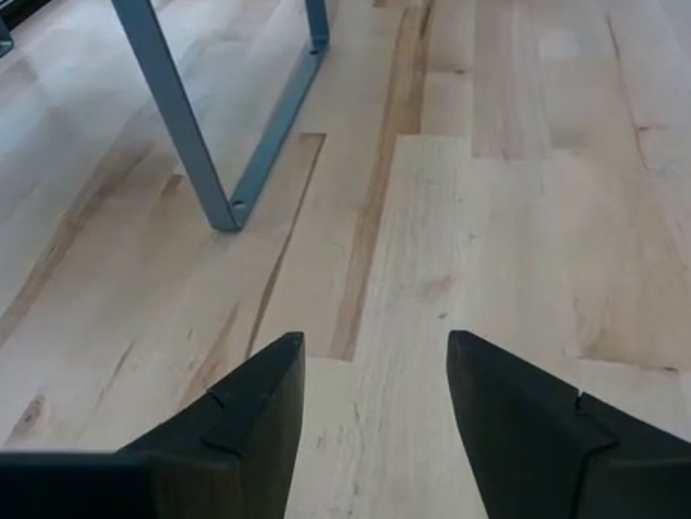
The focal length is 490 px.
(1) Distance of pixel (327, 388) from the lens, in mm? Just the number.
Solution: 194
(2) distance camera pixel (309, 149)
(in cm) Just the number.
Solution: 29.8
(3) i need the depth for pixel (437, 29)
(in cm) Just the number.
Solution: 38.4
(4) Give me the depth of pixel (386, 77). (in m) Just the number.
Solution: 0.344
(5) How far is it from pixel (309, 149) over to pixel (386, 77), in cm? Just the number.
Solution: 9.1
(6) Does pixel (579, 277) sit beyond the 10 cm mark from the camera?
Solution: Yes
